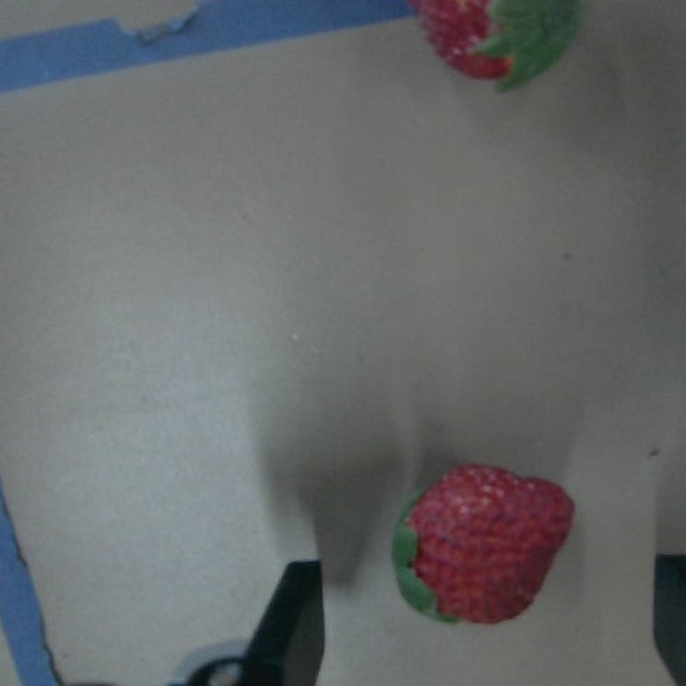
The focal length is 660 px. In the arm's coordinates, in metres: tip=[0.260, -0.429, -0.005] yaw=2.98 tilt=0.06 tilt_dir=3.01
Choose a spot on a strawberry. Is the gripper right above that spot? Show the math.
Strawberry: at (479, 536)
Where the gripper would land: (485, 583)
Gap right in the image ~ -0.005 m
Gap up in the image ~ 0.024 m
Image right, in the arm's axes = (cos(yaw), sin(yaw)) = (cos(2.98), sin(2.98)) = (-0.987, 0.161)
Image up, in the arm's axes = (-sin(yaw), cos(yaw)) = (-0.161, -0.987)
Move = gap right * image right + gap up * image up = -0.005 * (-0.987, 0.161) + 0.024 * (-0.161, -0.987) = (0.001, -0.024) m
Goal = tip + move = (0.260, -0.429) + (0.001, -0.024) = (0.261, -0.453) m
Length of the move = sqrt(0.001**2 + (-0.024)**2) = 0.024 m
Lined up (within 0.02 m)? 0.024 >= 0.02, so no
